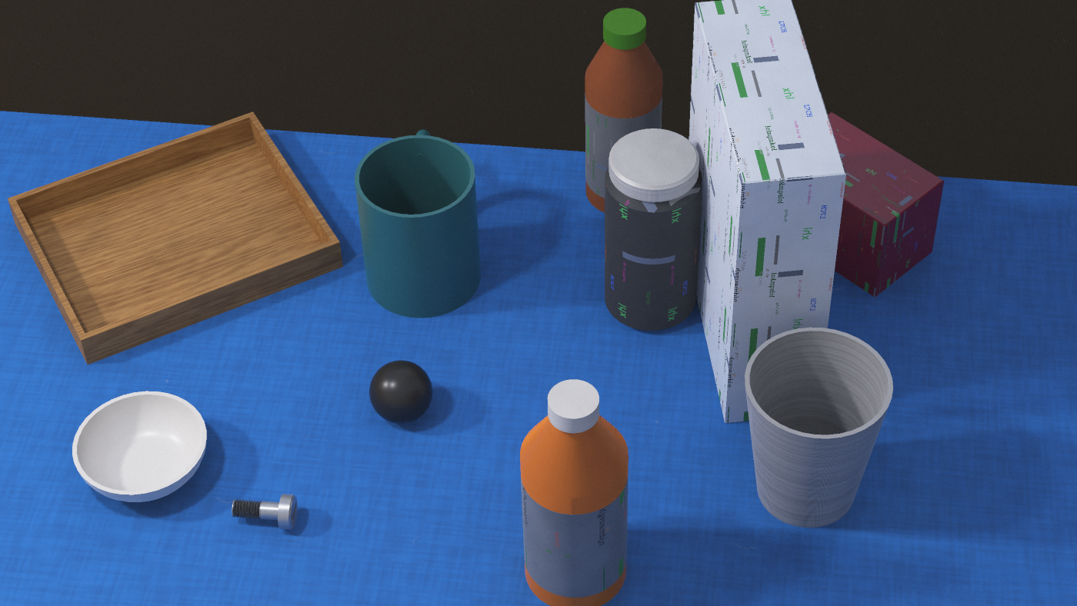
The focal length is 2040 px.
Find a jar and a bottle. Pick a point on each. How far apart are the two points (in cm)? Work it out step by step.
Jar: at (651, 229), depth ≈ 136.0 cm
Bottle: at (618, 94), depth ≈ 143.7 cm
Difference across the image ≈ 10.0 cm
Depth difference = 143.7 - 136.0 = 7.7 cm
Distance = sqrt(difference across the image^2 + depth difference^2) = sqrt(10.0^2 + 7.7^2) = 12.6 cm
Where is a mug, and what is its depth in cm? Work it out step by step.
Location: (419, 245)
Edges: (409, 135), (431, 317)
Apparent span = sqrt((431 - 409)^2 + (317 - 135)^2) = 183 px
True span ≈ 13.0 cm
Distance from the camera = focal length * true span / apparent span = 2040 * 13.0 / 183 = 144.9 cm
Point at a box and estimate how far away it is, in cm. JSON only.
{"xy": [760, 185], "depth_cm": 122.1}
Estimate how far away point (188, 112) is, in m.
2.078
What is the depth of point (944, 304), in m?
1.453
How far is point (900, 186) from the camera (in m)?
1.432
